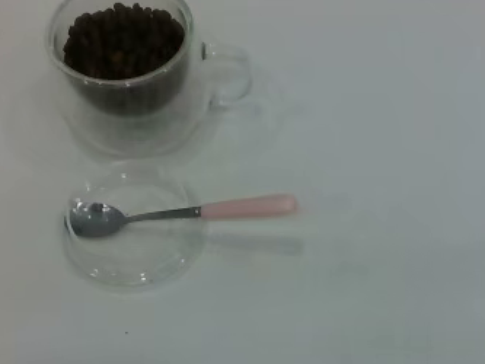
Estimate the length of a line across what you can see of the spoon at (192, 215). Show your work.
Actual size ≈ 14.0 cm
Opposite edges: (69, 221), (294, 211)
Apparent size = √((294 - 69)² + (221 - 211)²) = 225 px
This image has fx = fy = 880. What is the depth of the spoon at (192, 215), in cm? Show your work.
Distance = focal length · actual size / apparent size = 880 · 14.0 / 225 = 54.8 cm
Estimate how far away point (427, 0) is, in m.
0.643
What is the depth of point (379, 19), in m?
0.635
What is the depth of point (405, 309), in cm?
52.3
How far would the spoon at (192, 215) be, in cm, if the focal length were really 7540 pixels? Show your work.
Distance = focal length · actual size / apparent size = 7540 · 14.0 / 225 = 469.2 cm
